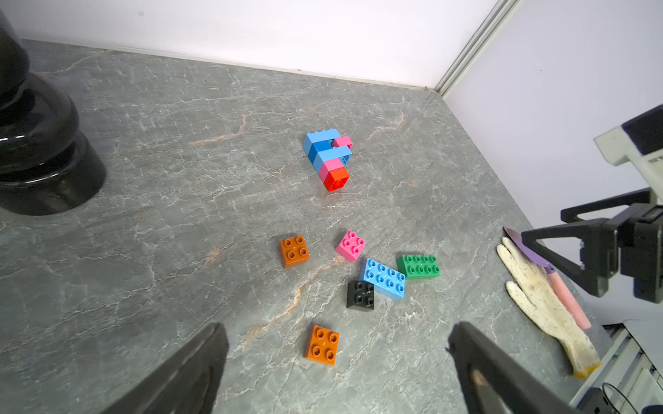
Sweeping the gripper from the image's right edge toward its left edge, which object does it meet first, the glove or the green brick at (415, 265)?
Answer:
the glove
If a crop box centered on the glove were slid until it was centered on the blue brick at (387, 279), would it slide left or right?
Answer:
left
